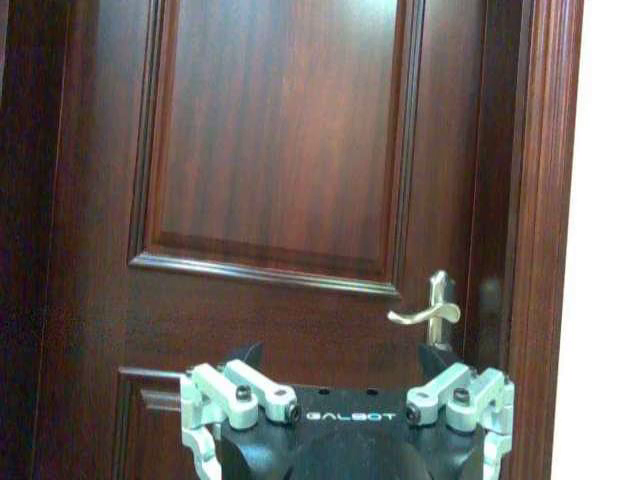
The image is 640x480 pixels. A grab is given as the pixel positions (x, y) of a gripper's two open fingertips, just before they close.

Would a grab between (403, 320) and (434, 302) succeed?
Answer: No

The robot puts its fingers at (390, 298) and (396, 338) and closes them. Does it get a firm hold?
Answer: No

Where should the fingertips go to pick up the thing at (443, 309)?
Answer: [[417, 298], [417, 327]]

